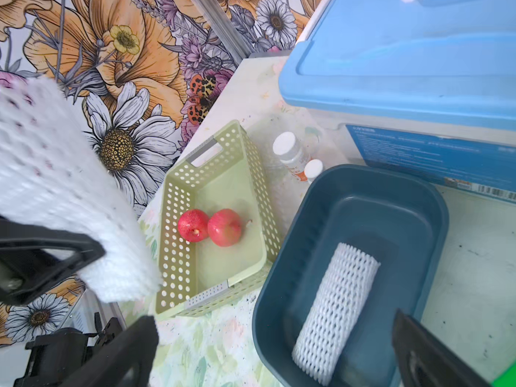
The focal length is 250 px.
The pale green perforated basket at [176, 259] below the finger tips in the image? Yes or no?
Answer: No.
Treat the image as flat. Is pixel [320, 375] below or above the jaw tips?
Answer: Below.
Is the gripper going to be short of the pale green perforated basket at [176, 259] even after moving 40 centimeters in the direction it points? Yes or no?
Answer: No.
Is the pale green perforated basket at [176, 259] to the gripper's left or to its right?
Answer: Left.
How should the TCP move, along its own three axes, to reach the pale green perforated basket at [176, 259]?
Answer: Left by 18.1 centimeters; down by 22.5 centimeters; forward by 28.1 centimeters.
